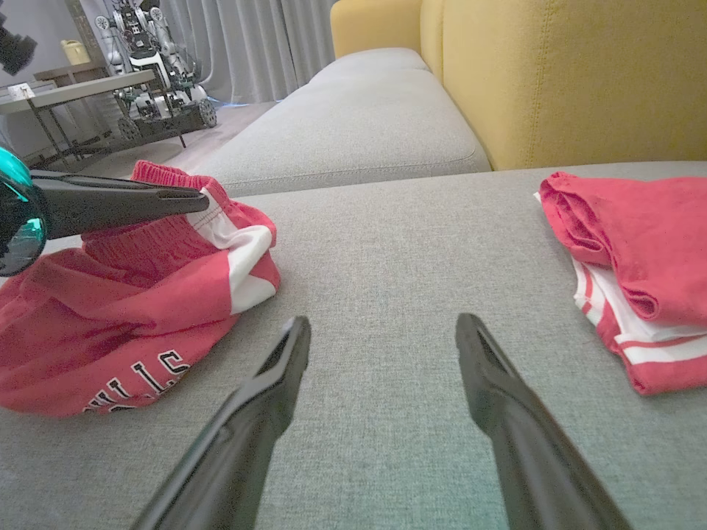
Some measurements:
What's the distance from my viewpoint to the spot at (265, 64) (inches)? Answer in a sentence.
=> The spot at (265, 64) appears at a camera distance of 142.0 in.
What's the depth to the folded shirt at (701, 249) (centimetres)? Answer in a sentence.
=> The folded shirt at (701, 249) lies at roughly 19.2 cm from the camera.
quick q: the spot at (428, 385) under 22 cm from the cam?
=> Yes.
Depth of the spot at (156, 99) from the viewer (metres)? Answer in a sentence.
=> The spot at (156, 99) has a depth from the camera of 2.820 m.
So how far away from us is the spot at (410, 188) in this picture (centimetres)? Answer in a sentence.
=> Seen from the camera, the spot at (410, 188) lies at a depth of 39.8 cm.
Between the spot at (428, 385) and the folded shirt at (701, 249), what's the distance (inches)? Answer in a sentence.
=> The real-world distance between the spot at (428, 385) and the folded shirt at (701, 249) is approximately 7.0 in.
